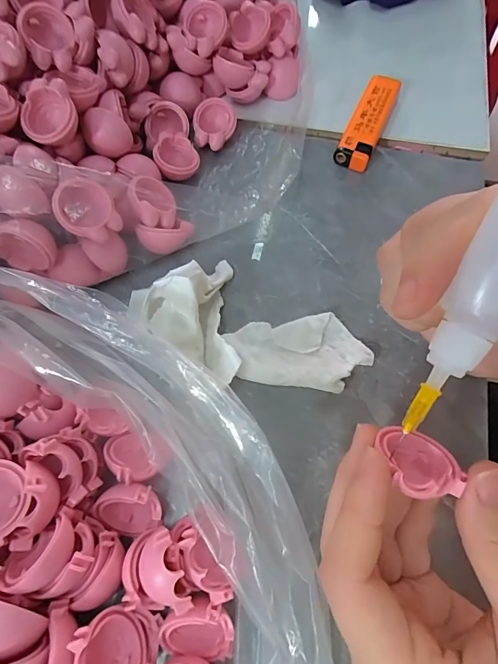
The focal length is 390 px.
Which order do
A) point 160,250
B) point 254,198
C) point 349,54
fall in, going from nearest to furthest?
point 160,250
point 254,198
point 349,54

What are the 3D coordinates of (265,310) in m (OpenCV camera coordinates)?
(0.009, -0.013, 0.231)

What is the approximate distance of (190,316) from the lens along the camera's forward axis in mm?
205

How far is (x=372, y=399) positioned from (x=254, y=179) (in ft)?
0.533

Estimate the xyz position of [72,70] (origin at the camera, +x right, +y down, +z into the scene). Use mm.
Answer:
(-102, -151, 228)

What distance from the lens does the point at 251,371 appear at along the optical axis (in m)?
0.208

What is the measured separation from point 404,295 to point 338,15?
1.075 feet

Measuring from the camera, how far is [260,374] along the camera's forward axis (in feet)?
0.682

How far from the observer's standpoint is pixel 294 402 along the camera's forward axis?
0.209m

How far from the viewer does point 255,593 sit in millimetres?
149

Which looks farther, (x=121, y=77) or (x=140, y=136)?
(x=140, y=136)

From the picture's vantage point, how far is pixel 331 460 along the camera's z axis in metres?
0.198

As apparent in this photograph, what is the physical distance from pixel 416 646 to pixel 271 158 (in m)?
0.266

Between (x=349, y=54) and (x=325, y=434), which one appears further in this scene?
(x=349, y=54)

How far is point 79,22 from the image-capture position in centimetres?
21.9

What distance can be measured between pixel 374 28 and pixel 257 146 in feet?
0.522

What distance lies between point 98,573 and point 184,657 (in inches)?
1.95

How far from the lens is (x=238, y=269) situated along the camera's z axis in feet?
0.786

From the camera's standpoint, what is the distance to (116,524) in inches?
7.14

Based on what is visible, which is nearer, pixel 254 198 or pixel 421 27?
pixel 254 198

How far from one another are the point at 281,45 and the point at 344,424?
9.93 inches

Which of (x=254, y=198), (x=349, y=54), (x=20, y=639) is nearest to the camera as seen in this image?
(x=20, y=639)

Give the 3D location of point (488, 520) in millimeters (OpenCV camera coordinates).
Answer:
(79, 62, 131)
